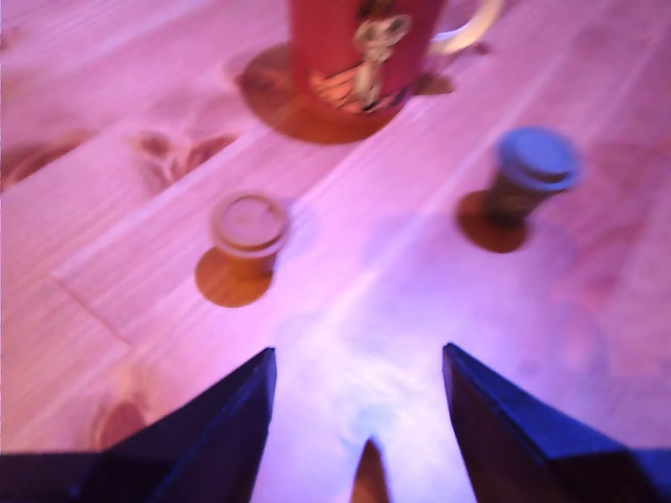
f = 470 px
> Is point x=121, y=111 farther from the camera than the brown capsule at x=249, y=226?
yes
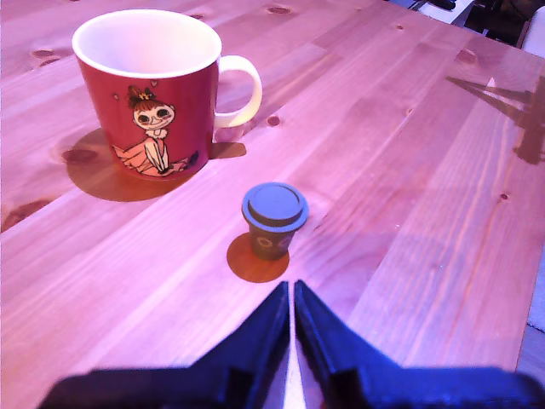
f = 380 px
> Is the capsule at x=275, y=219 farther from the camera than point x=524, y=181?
no
